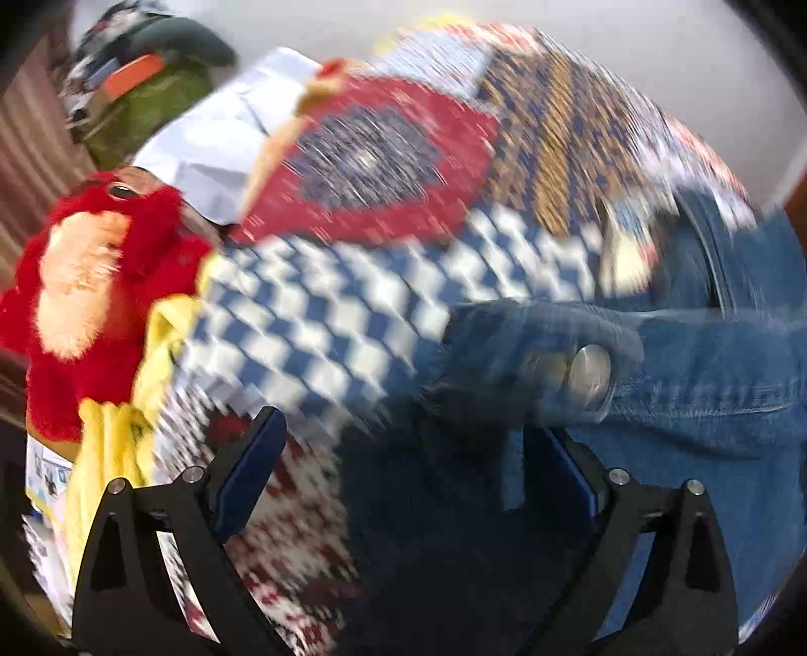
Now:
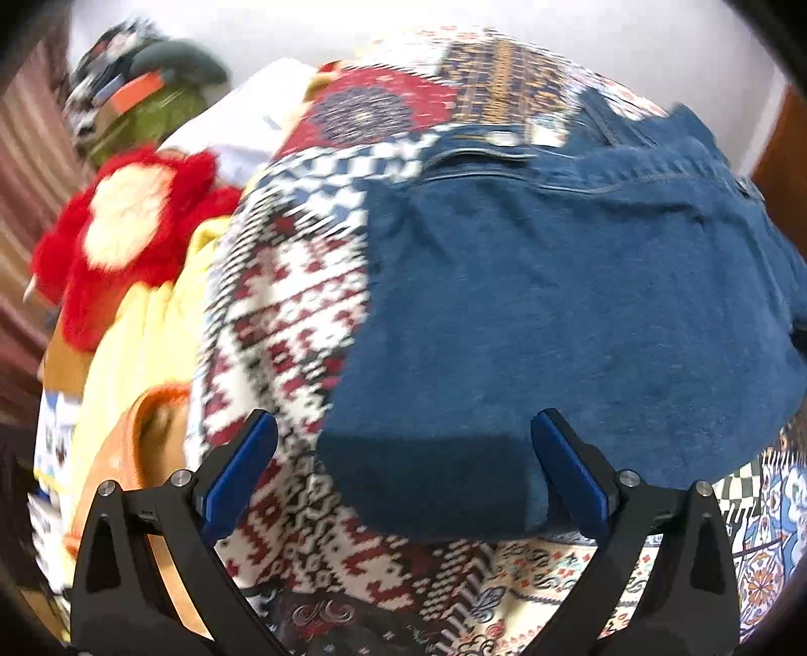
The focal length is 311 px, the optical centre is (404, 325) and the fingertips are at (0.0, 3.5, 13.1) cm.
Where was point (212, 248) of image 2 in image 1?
[167, 355]
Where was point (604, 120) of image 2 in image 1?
[718, 255]
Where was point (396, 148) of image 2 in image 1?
[402, 279]
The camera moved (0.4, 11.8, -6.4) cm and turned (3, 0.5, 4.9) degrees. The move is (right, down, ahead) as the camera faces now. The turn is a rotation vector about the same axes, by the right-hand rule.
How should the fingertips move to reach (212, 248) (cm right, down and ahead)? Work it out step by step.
In image 1: (167, 355)
Lens distortion: too large to triangulate
Estimated depth ≈ 24.4 cm
Right of the camera ≈ -18.0 cm
Down from the camera ≈ -7.2 cm
From the fingertips = (right, down, depth) − fingertips = (-18.0, -7.2, 24.4) − (0.0, 3.5, 13.1) = (-18.0, -10.7, 11.3) cm
Would the fingertips close on that exact spot? no
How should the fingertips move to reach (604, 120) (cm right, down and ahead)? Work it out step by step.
In image 1: (718, 255)
Lens distortion: too large to triangulate
Estimated depth ≈ 16.6 cm
Right of the camera ≈ 15.9 cm
Down from the camera ≈ -16.2 cm
From the fingertips = (right, down, depth) − fingertips = (15.9, -16.2, 16.6) − (0.0, 3.5, 13.1) = (15.9, -19.7, 3.5) cm
Would the fingertips close on that exact spot? no
